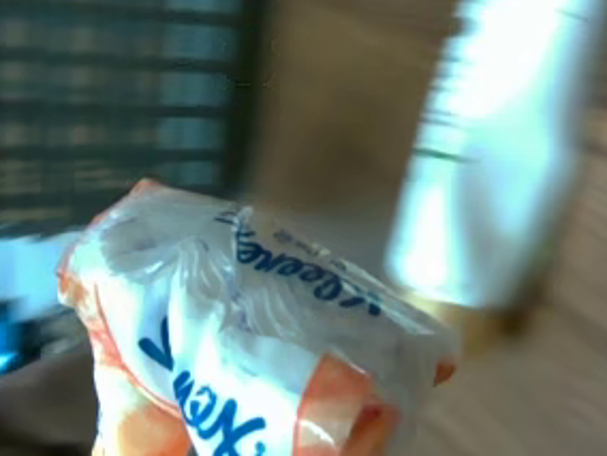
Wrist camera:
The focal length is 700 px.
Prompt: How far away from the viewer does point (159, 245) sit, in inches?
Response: I'd say 3.6 in.

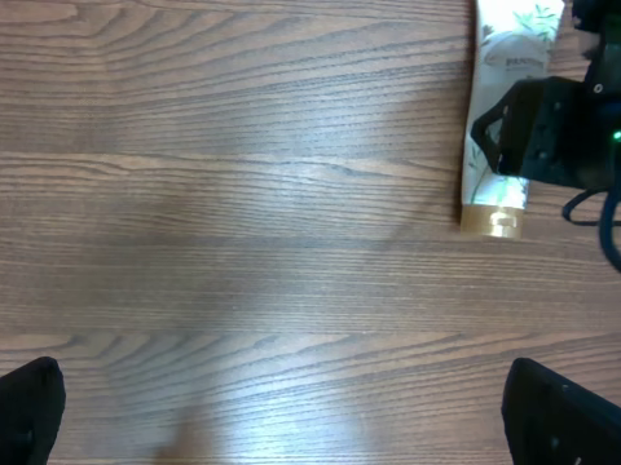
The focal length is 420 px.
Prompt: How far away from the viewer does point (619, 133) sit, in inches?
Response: I'd say 9.8 in.

